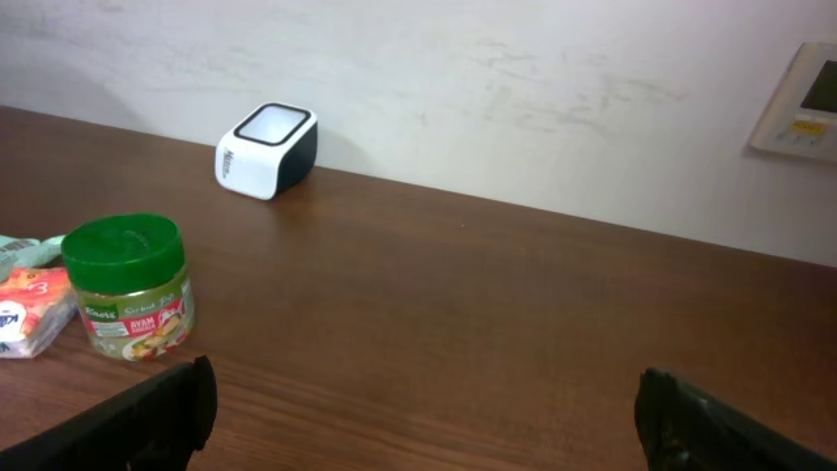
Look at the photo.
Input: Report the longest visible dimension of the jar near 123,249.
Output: End to end, the jar near 123,249 spans about 10.1 centimeters.
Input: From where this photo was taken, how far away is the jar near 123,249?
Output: Seen from the camera, the jar near 123,249 lies at a depth of 26.7 centimeters.
